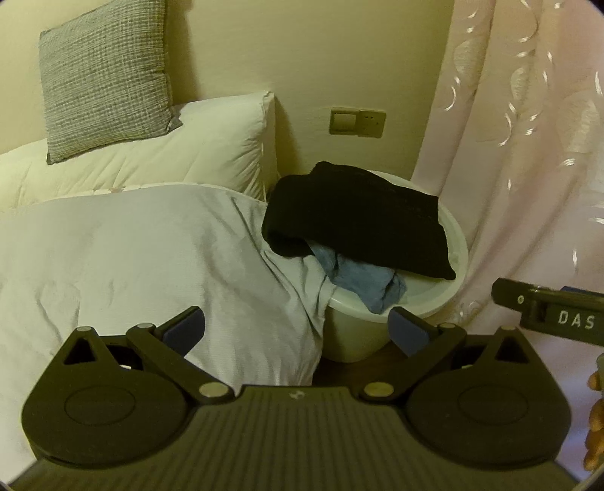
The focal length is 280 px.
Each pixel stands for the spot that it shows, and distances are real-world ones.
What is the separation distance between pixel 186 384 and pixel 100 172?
695mm

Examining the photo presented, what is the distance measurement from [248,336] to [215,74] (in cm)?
62.5

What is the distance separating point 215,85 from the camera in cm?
63.2

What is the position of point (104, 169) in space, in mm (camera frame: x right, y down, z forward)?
(-470, -174, 547)

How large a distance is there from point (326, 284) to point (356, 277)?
6.3cm

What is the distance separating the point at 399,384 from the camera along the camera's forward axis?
61mm

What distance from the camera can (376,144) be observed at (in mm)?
817

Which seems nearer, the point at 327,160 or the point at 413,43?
the point at 413,43

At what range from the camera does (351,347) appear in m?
0.773

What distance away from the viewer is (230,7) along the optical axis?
0.479 m

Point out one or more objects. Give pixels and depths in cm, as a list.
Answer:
- white pillow (181, 151): 56.6 cm
- grey checked cushion (106, 76): 41.5 cm
- blue garment (362, 280): 49.5 cm
- switch plate (361, 122): 75.7 cm
- white duvet (132, 257): 45.4 cm
- pale round bin (427, 302): 52.3 cm

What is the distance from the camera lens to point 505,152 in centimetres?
43.4

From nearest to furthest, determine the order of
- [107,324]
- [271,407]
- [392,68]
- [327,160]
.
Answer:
[271,407]
[107,324]
[392,68]
[327,160]

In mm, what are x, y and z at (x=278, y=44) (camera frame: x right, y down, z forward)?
(-46, -488, 570)

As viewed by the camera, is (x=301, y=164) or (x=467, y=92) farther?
(x=301, y=164)

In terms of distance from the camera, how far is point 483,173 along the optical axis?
522mm

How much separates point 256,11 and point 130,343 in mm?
720

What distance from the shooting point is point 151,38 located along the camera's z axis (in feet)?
1.379
